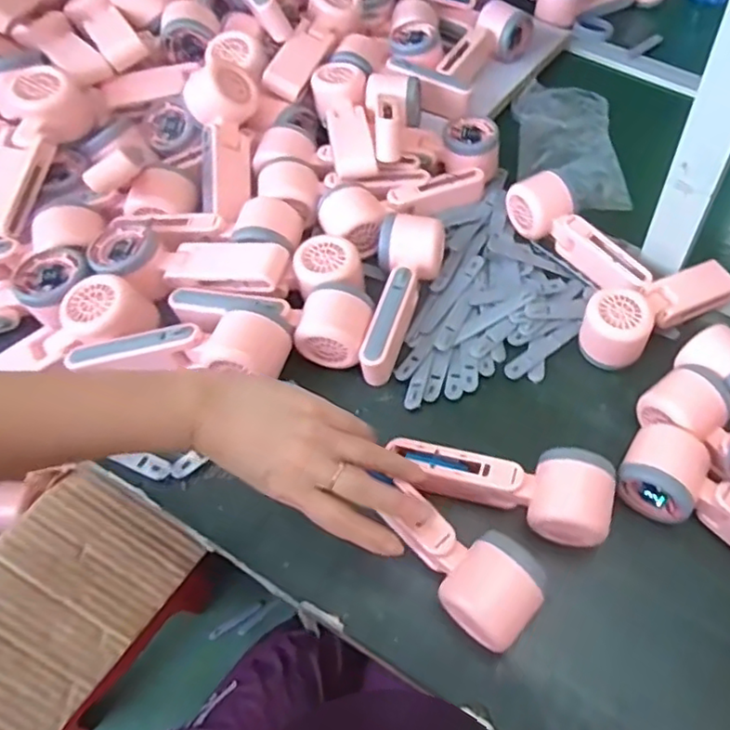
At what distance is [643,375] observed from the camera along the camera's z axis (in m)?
0.506

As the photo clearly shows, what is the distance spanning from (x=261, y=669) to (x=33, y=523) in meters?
0.252

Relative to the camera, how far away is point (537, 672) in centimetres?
40.1

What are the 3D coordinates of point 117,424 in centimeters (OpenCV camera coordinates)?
(-13.5, 3.3, 39.0)

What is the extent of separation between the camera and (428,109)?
68.7 cm

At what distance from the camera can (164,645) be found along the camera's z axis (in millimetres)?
1144

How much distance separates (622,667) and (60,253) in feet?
1.824

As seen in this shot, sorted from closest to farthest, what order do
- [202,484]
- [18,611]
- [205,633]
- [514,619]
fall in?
[514,619], [202,484], [18,611], [205,633]

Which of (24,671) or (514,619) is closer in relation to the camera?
(514,619)

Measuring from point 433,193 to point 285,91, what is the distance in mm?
194

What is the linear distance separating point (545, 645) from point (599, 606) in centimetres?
4.7

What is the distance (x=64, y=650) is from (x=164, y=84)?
0.530 m

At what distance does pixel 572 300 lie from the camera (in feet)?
1.791

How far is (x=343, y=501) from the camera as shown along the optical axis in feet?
1.313

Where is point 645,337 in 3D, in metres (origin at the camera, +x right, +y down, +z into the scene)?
(0.242, -0.023, 0.483)

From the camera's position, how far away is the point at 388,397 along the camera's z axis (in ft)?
1.717

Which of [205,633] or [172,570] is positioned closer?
[172,570]

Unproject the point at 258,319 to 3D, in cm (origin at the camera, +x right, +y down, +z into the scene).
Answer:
(-7.5, -3.7, 50.1)

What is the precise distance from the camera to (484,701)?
0.394 meters

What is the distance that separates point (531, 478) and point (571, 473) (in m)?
0.029

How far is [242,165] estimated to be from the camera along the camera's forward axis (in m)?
0.637

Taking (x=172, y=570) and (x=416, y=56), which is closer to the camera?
(x=172, y=570)

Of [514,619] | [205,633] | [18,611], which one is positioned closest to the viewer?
[514,619]
